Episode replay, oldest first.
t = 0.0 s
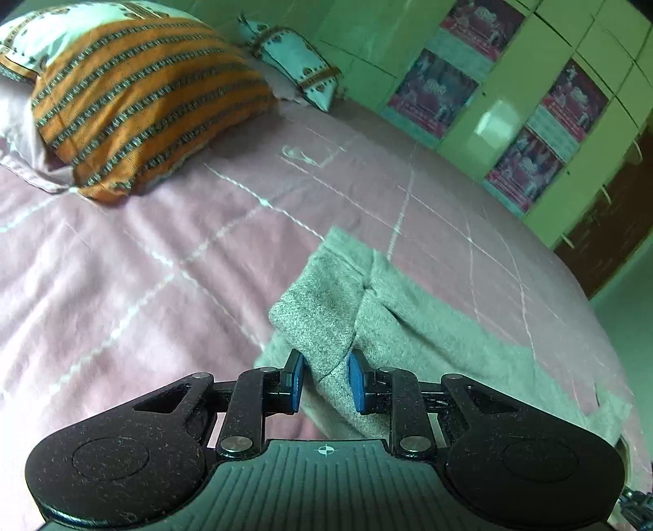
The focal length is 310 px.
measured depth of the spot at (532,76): 118.9 centimetres.
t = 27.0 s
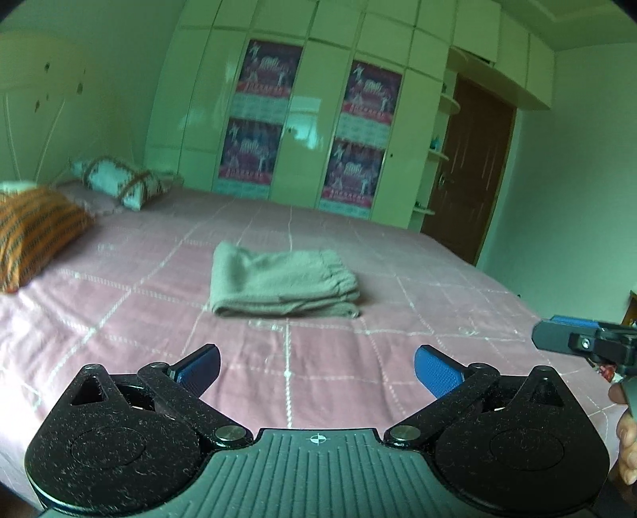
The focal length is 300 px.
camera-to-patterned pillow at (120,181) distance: 89.7 centimetres.
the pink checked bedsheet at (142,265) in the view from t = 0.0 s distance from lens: 18.3 centimetres.
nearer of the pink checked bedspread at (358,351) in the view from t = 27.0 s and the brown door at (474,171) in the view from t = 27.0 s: The pink checked bedspread.
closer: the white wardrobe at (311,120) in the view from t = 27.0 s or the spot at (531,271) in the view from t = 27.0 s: The white wardrobe at (311,120) in the view from t = 27.0 s.
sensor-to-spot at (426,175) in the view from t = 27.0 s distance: 254.6 centimetres.
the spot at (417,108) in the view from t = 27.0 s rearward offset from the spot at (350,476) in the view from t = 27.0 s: 186.1 centimetres.
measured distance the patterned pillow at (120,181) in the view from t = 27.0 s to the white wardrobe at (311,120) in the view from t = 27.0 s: 141.5 centimetres.
